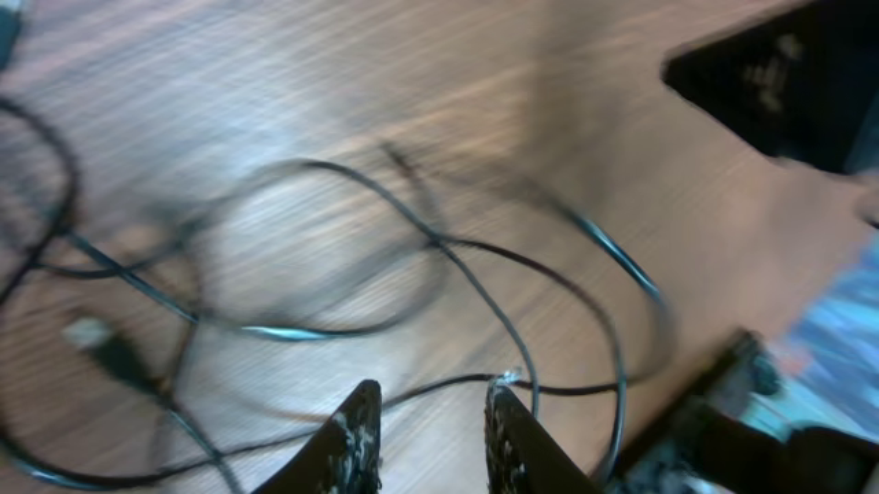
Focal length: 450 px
Question: How far is the plug near (111, 350) from where the picture was taken?
Answer: Roughly 23.1 cm.

Question: Is the plug near (111, 350) left or right of the robot hand?
Answer: From what I can see, left.

